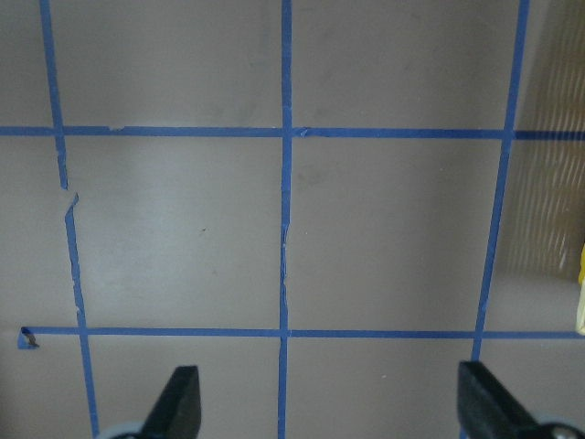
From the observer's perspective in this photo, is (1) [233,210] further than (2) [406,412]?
No

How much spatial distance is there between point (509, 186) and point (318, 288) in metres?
0.244

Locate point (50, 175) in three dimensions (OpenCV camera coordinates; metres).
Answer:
(-0.268, -0.049, 0.467)

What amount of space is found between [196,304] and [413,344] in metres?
0.271

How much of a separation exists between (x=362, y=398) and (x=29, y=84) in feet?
1.737

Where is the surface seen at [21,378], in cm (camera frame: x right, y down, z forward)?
(-34.8, 20.2, 53.8)

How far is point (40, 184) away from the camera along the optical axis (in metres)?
0.470

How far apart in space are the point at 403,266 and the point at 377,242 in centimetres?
4.4

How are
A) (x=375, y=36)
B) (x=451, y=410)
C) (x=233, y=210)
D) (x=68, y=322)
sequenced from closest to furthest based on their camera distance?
(x=375, y=36)
(x=233, y=210)
(x=68, y=322)
(x=451, y=410)

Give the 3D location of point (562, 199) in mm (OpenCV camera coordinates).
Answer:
(301, -22, 475)

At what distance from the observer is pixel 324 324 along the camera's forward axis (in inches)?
20.39

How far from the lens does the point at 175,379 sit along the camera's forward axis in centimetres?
13.4

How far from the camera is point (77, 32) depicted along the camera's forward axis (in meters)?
0.427

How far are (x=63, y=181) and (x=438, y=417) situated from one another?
0.542 metres

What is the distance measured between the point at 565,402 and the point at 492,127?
14.85 inches

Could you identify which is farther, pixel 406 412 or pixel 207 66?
pixel 406 412

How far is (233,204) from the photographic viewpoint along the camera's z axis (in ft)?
1.564

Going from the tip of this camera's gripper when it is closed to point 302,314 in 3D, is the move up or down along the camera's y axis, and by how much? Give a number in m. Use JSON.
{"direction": "down", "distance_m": 0.057}

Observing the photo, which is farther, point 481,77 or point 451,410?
point 451,410

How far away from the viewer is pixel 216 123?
1.485 ft

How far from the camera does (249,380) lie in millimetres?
539

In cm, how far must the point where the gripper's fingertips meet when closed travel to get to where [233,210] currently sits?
33.5

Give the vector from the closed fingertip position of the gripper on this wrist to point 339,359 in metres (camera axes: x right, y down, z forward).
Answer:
(0.045, 0.118, 0.371)

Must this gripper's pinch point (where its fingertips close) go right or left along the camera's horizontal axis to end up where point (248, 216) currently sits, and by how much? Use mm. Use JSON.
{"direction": "left", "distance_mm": 64}

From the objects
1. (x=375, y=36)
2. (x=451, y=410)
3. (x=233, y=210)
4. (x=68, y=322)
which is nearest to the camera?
(x=375, y=36)

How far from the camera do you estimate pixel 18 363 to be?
532 mm

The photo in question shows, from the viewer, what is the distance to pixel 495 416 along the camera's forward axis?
4.61 inches
